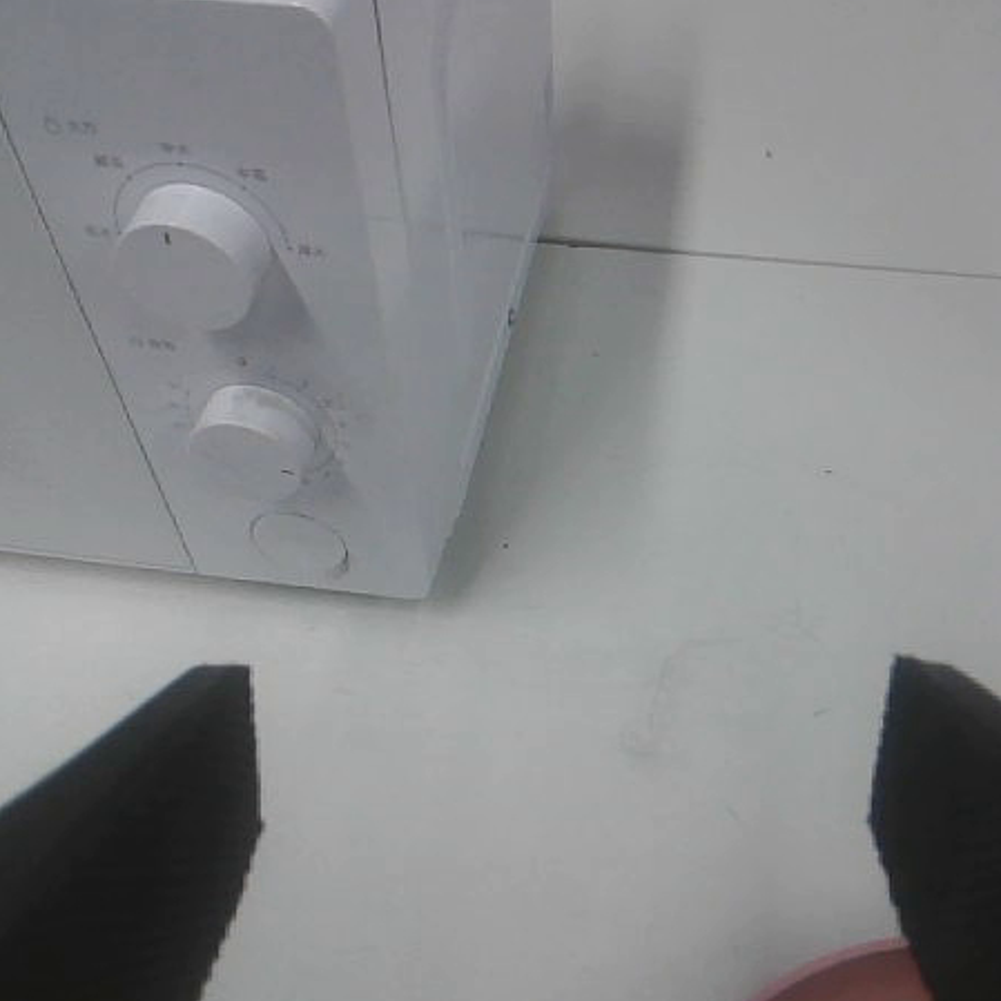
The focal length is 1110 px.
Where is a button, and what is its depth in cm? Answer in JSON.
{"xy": [297, 545], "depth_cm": 40.6}
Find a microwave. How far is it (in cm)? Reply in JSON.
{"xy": [422, 212], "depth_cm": 34.6}
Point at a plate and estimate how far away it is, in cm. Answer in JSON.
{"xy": [834, 999], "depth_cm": 32.8}
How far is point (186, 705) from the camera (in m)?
0.10
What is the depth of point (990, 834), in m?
0.09
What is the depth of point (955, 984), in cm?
10.2
